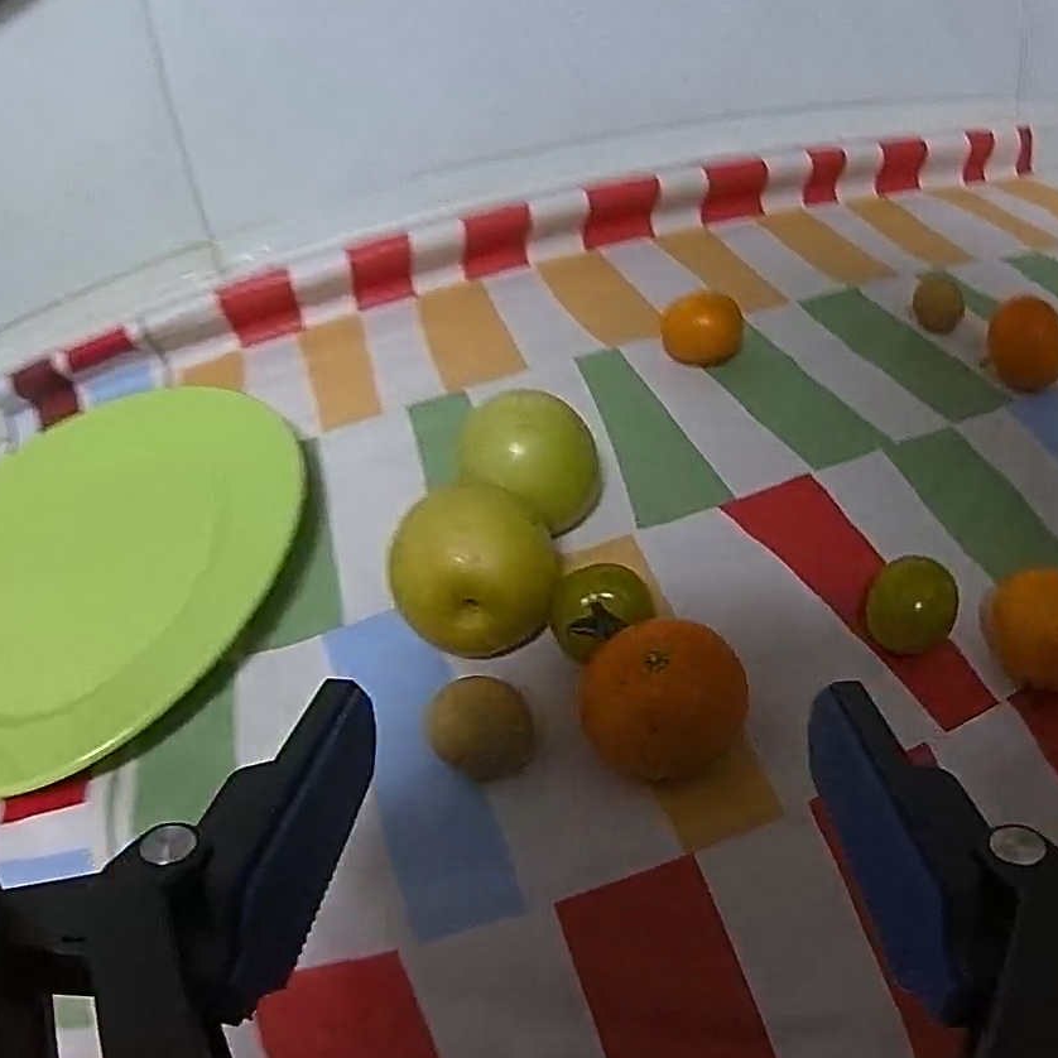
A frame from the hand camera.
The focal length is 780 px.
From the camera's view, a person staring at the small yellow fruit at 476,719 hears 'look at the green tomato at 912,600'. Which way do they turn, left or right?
right

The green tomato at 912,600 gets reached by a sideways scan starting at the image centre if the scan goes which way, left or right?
right

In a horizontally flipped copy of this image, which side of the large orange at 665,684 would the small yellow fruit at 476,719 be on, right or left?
right

